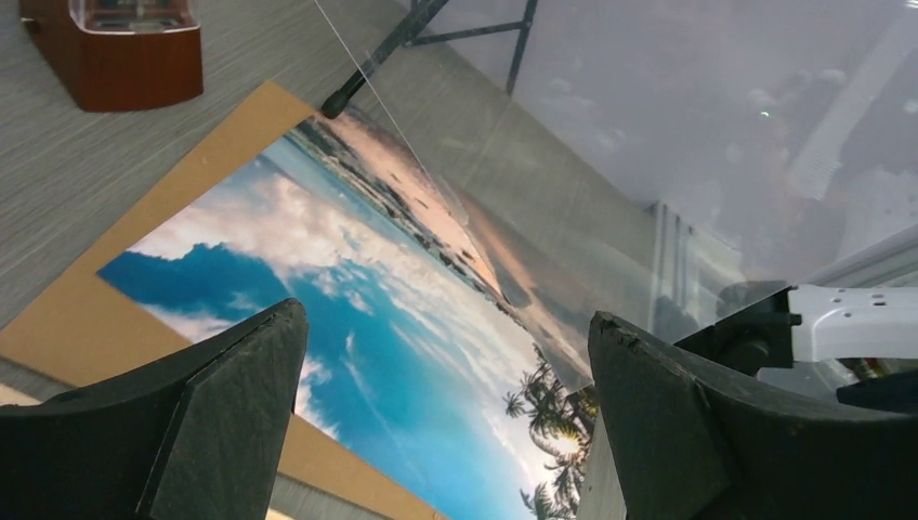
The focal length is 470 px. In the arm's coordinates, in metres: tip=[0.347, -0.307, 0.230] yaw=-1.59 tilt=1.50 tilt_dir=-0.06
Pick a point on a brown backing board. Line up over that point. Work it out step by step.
Brown backing board: pixel (81, 336)
Spot straight below the gripper: (293, 456)
Gap right in the picture ≈ -0.136 m
Gap up in the picture ≈ 0.051 m
Picture right, in the arm's axes = (cos(yaw), sin(yaw)) = (cos(-1.59), sin(-1.59)) = (-0.019, -1.000)
Picture up, in the arm's axes = (-sin(yaw), cos(yaw)) = (1.000, -0.019)
Move = gap right × picture right + gap up × picture up = -0.136 × (-0.019, -1.000) + 0.051 × (1.000, -0.019) = (0.054, 0.135) m
Target = tip + move = (0.347, -0.307) + (0.054, 0.135) = (0.401, -0.172) m
Length of the move = √(0.054² + 0.135²) = 0.145 m
Lined up to begin with (within 0.02 m)? 0.145 ≥ 0.02, so no
